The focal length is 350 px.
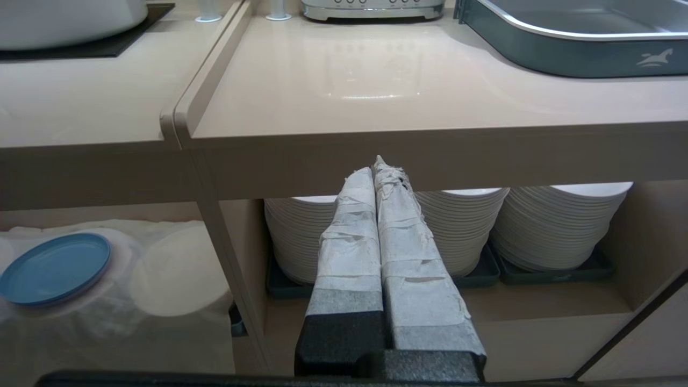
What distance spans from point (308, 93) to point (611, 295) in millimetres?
818

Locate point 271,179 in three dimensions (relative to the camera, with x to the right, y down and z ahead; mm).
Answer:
(-91, -19, 433)

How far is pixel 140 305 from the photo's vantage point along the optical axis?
2.261 feet

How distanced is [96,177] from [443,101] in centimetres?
44.1

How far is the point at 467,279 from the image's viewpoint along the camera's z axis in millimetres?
764

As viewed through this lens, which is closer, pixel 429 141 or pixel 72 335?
pixel 429 141

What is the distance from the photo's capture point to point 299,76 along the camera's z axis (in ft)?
1.665

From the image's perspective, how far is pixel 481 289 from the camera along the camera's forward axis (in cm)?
78.4

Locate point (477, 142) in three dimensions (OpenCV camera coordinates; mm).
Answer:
(157, -62, 405)

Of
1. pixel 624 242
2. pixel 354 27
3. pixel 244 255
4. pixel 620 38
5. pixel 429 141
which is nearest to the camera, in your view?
pixel 429 141

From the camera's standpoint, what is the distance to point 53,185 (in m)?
0.422

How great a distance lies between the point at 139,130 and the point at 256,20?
438 mm

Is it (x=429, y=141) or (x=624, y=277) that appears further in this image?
(x=624, y=277)

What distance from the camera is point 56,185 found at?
422mm

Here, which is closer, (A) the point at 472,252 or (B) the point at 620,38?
(B) the point at 620,38

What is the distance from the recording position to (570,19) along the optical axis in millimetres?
701

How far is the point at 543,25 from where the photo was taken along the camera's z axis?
0.674 metres

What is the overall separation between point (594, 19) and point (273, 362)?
3.336ft

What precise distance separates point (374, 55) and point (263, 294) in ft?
1.699

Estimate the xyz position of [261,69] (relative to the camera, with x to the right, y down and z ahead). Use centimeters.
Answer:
(-12.7, -19.4, 52.9)

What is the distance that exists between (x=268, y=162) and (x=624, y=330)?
3.118 ft

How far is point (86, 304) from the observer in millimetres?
692

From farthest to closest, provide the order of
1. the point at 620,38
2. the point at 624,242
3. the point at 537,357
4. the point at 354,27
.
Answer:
the point at 537,357 > the point at 624,242 > the point at 354,27 > the point at 620,38
